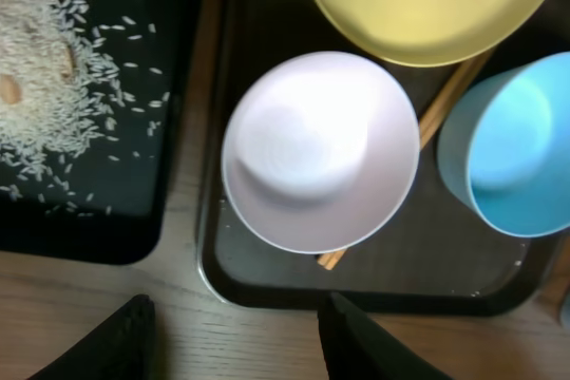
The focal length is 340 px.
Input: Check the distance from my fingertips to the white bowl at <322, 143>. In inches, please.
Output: Looks like 6.8 inches.
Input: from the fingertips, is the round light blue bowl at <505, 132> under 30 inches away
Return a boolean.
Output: true
